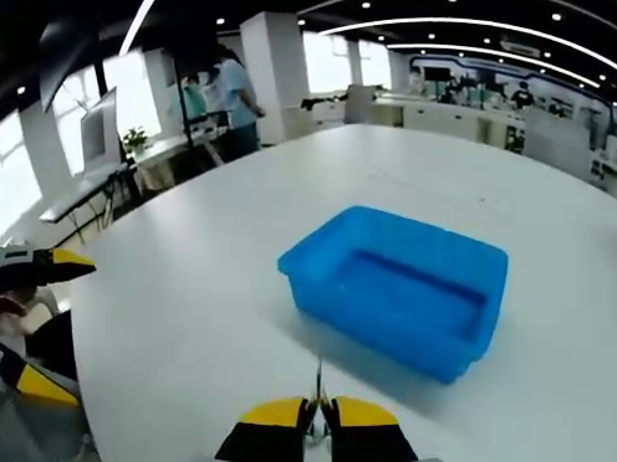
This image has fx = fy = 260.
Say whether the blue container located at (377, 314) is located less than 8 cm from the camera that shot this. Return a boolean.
false
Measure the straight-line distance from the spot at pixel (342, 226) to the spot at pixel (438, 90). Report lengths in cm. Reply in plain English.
Straight line: 512 cm.
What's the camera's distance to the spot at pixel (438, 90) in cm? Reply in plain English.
Its depth is about 395 cm.
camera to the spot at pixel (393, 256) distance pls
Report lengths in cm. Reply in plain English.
Approximately 26 cm.
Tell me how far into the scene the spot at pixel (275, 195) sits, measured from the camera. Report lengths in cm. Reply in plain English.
Approximately 48 cm.
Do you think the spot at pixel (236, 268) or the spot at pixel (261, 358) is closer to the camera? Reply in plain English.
The closer one is the spot at pixel (261, 358).
